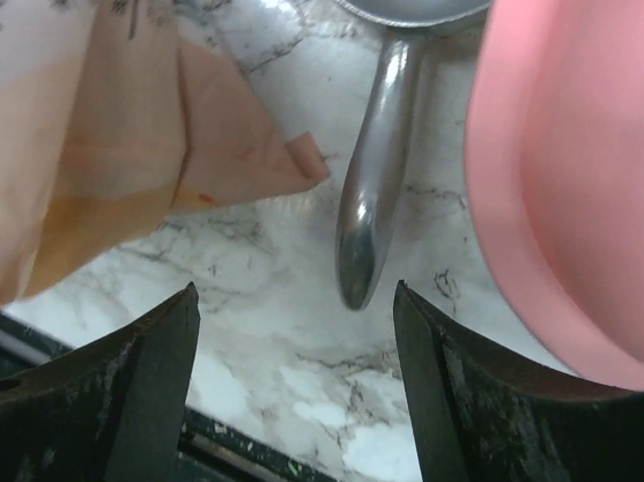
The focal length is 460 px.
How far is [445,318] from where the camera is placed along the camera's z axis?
0.118 metres

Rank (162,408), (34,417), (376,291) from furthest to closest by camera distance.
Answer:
(376,291) > (162,408) > (34,417)

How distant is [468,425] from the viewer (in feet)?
0.261

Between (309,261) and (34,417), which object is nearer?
(34,417)

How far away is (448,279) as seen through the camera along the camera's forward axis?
0.634 ft

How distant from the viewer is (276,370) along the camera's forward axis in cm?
23.0

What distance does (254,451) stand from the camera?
0.878 feet

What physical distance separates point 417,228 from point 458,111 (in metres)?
0.049

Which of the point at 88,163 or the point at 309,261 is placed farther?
the point at 309,261

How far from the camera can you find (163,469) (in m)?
0.112

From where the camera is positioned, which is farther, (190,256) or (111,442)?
(190,256)

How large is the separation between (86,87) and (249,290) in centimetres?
12.8

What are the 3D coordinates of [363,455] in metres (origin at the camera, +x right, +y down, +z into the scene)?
(0.021, 0.109, 0.229)

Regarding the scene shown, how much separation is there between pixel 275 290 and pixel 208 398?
0.080 m

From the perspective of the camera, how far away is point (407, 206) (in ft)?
0.624

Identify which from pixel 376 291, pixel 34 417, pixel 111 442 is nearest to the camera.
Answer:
pixel 34 417

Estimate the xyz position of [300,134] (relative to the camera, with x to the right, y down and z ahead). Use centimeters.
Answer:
(-0.9, -4.6, 19.5)

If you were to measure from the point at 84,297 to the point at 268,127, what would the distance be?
15.3cm

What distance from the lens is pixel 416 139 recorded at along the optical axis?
0.182m

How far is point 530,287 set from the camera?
103 mm

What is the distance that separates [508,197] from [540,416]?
0.057 m

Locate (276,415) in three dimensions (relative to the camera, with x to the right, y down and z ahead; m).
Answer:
(-0.024, 0.092, 0.237)

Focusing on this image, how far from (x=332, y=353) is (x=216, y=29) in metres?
0.155
